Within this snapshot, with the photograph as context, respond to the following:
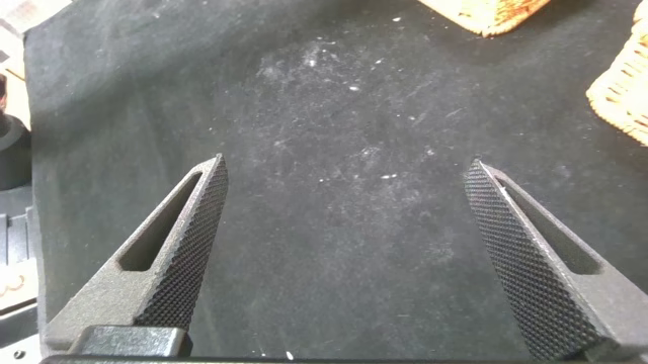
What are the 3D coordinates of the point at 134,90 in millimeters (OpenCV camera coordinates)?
(-230, -116, 399)

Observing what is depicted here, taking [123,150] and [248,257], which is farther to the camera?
[123,150]

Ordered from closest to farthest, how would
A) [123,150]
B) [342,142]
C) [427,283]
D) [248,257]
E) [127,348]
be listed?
[127,348], [427,283], [248,257], [342,142], [123,150]

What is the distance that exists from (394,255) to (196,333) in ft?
0.515

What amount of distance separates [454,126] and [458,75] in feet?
0.173

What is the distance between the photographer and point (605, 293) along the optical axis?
74 mm

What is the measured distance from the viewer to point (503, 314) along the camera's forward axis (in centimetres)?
19.5

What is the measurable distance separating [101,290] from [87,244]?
0.976 feet

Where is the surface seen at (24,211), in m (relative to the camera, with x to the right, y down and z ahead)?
(-0.365, 0.032, 0.400)

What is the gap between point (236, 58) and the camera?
0.371 metres

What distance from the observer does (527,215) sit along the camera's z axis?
0.328 ft

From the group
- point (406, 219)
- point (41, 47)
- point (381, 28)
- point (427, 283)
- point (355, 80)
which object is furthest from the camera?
point (41, 47)

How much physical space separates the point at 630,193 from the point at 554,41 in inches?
5.40

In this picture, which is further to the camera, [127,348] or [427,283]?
[427,283]

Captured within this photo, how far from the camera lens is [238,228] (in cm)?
27.4

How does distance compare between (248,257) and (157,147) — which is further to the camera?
(157,147)

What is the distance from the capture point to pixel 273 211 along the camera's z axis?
271 mm

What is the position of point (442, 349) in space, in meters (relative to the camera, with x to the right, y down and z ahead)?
(0.073, 0.099, 0.196)

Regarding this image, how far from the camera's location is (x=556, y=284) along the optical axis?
7.9cm

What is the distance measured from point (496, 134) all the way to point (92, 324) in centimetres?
26.0

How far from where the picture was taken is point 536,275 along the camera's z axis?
8.7 centimetres

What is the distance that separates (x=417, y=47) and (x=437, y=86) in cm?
5.2

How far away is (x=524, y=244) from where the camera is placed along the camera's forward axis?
0.302ft
